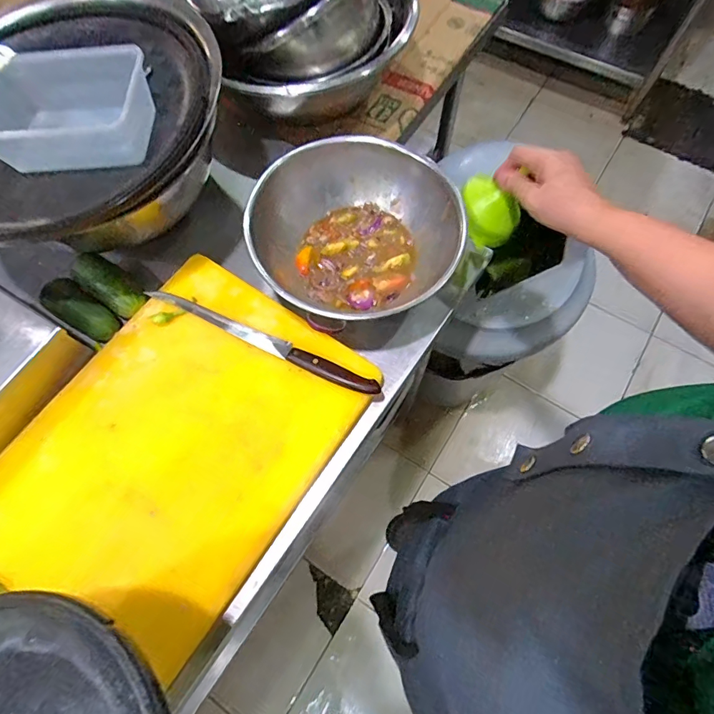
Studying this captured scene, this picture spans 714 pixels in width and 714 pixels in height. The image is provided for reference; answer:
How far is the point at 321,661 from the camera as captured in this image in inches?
48.21

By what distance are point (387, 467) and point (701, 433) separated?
126.6 centimetres

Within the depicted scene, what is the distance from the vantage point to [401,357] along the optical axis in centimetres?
56.5

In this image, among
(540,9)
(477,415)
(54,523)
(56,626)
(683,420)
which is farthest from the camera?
(540,9)

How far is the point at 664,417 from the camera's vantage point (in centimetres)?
21.8

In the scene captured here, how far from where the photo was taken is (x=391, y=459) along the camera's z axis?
142.4cm

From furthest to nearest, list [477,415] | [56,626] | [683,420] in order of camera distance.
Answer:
[477,415], [56,626], [683,420]

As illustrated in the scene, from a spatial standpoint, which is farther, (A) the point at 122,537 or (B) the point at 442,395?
(B) the point at 442,395

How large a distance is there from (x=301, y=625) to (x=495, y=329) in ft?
3.563

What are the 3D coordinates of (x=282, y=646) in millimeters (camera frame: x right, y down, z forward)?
(-222, 865, 1305)

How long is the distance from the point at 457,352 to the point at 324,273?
0.392m

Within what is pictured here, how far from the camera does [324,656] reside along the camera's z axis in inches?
48.22

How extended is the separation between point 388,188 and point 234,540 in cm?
48.6

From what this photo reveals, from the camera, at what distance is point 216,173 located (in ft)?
2.245

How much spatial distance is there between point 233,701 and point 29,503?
1078mm

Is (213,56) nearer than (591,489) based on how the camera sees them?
No

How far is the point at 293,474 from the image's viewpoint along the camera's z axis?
515mm

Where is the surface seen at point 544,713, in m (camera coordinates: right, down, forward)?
(0.082, 0.156, 0.191)

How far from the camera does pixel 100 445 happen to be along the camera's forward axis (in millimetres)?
511

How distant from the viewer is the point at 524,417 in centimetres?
148.3

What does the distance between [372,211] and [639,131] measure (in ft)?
7.292

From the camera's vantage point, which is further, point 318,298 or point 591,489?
point 318,298

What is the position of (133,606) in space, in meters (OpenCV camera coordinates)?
(-0.227, 0.253, 0.443)
